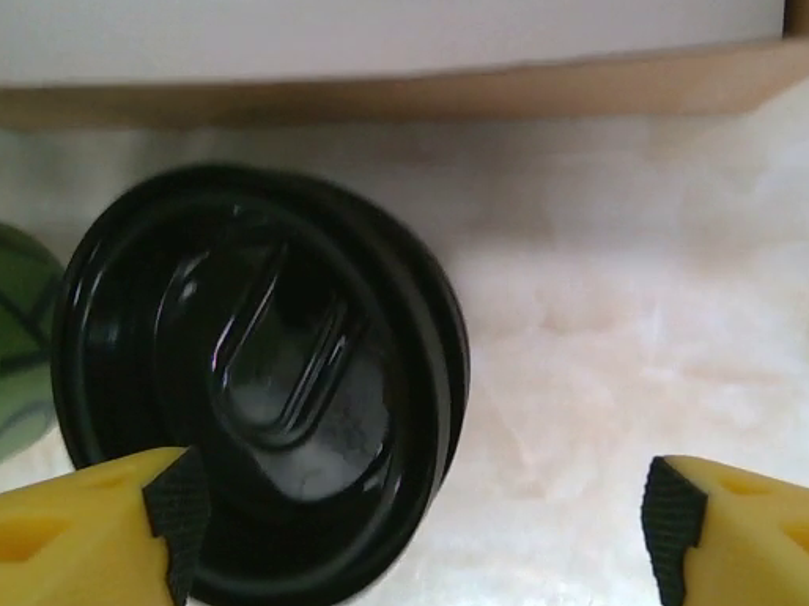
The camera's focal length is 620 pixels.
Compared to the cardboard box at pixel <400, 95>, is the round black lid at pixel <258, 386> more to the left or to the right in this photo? left
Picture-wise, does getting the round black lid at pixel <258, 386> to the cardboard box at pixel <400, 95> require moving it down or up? up
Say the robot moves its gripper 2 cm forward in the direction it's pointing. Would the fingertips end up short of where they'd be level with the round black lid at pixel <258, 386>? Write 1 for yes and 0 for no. 1
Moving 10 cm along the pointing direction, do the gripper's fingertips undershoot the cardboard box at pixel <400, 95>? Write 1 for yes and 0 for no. 0
